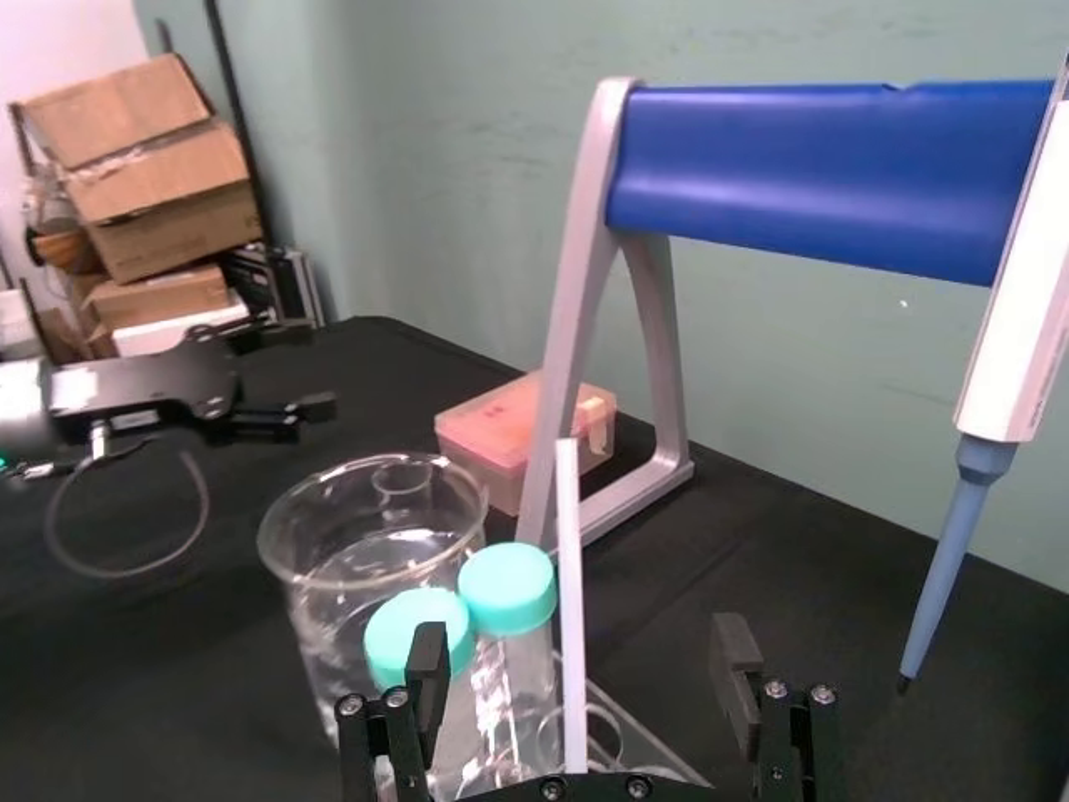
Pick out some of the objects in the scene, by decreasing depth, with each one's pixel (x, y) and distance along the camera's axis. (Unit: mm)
1. cardboard box: [199, 289]; 1595 mm
2. cardboard box: [152, 338]; 1550 mm
3. cardboard box: [157, 182]; 1521 mm
4. pink pipette tip box: [490, 435]; 463 mm
5. glass beaker: [353, 537]; 318 mm
6. clear vial with teal cap: [461, 759]; 234 mm
7. blue and gray pipette stand: [964, 182]; 231 mm
8. clear vial with teal cap: [508, 590]; 223 mm
9. white plastic stick: [572, 614]; 201 mm
10. white and blue pipette: [1024, 335]; 199 mm

